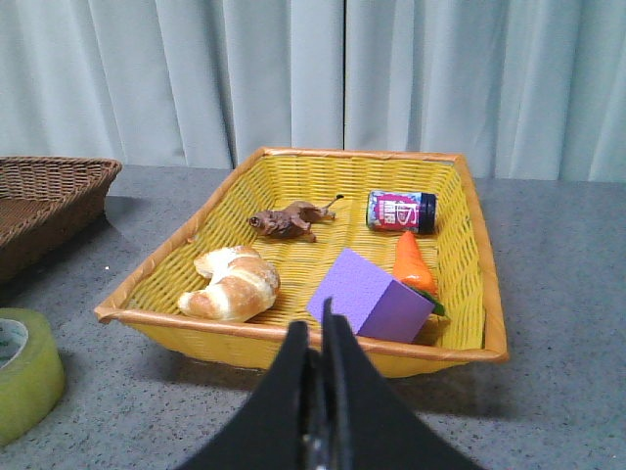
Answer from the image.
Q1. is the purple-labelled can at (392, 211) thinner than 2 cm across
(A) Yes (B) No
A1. B

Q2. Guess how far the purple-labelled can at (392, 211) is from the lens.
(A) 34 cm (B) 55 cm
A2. B

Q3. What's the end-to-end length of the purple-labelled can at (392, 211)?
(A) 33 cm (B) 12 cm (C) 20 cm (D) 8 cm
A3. D

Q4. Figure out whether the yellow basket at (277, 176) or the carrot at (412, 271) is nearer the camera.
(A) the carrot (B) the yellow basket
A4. A

